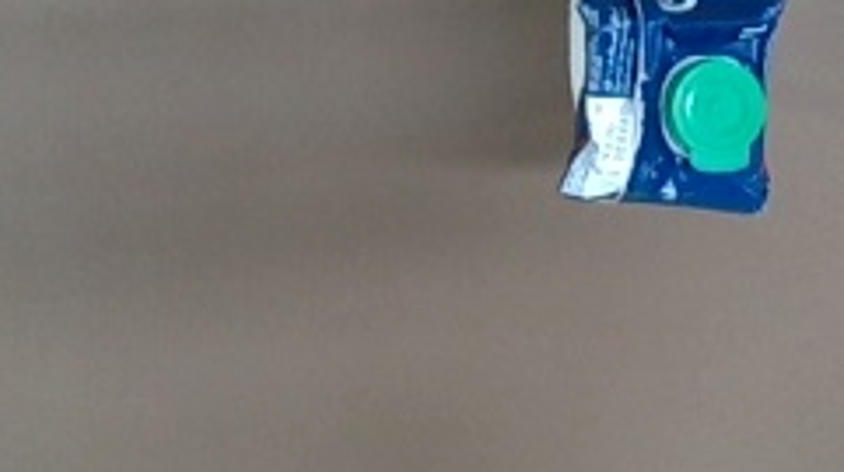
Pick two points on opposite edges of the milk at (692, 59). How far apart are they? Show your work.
Real size ≈ 6.1 cm
Endpoints: (571, 53), (764, 63)
Apparent size = √((764 - 571)² + (63 - 53)²) = 193 px
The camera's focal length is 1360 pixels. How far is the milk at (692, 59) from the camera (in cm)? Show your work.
Distance = focal length × real size / apparent size = 1360 × 6.1 / 193 = 43.0 cm
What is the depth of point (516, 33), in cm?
62.0
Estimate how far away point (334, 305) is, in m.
0.652
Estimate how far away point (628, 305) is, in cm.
64.8
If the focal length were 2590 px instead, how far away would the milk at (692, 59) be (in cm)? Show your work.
Distance = focal length × real size / apparent size = 2590 × 6.1 / 193 = 81.9 cm
